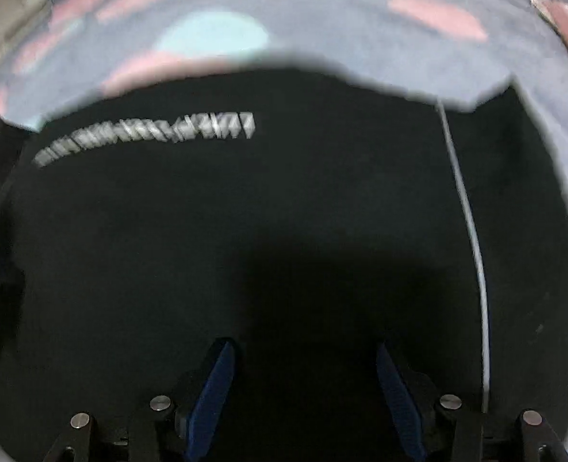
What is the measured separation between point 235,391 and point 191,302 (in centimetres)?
4.0

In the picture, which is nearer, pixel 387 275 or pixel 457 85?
pixel 387 275

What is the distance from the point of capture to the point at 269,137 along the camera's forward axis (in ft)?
0.46

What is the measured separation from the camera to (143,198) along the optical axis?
13.1 cm

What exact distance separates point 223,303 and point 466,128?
6.75 inches

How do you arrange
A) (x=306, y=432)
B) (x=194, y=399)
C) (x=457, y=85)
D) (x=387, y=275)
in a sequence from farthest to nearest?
(x=457, y=85)
(x=387, y=275)
(x=306, y=432)
(x=194, y=399)

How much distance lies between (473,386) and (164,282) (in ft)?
0.46

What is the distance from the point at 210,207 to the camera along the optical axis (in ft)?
0.42

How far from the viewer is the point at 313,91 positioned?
0.508 ft

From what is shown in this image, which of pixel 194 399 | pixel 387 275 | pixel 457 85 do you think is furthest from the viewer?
pixel 457 85

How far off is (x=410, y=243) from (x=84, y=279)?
153 millimetres

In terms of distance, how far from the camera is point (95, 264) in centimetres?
12.1

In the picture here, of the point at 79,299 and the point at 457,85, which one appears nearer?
the point at 79,299

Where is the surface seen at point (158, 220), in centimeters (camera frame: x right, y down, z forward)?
(-5.7, -0.6, 12.8)

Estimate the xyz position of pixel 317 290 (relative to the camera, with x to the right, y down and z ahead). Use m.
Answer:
(0.013, 0.024, 0.117)

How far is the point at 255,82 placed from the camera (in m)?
0.16

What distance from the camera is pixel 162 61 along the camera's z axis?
0.985ft

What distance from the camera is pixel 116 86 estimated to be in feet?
0.97

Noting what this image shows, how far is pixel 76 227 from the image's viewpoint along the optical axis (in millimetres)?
128

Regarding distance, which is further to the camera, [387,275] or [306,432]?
[387,275]

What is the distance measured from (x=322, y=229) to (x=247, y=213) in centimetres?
3.3

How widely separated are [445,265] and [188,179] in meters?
0.12

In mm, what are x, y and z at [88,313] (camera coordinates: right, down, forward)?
(-92, 34, 112)
